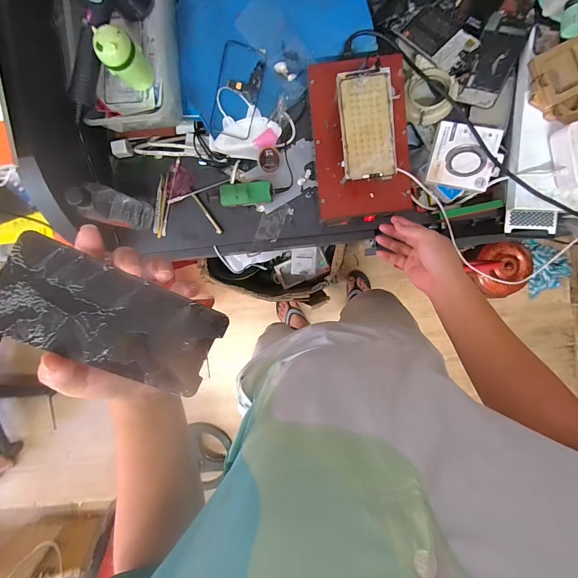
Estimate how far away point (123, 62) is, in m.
0.447
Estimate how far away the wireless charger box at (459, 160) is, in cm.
54.5
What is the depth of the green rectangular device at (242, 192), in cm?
59.8
